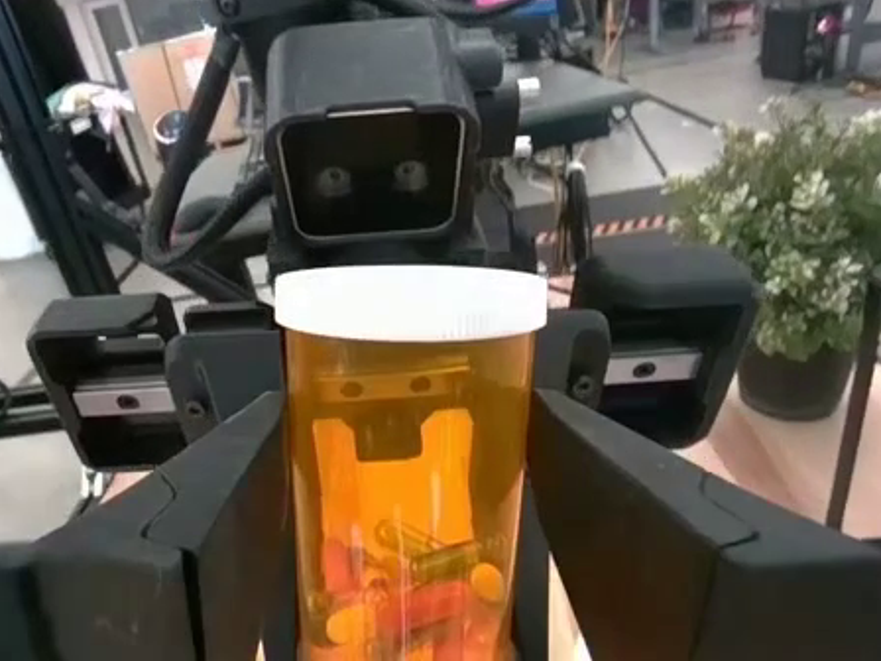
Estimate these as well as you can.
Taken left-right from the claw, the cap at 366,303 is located 0.8 centimeters to the left.
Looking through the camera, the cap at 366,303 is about 9.1 centimeters away.
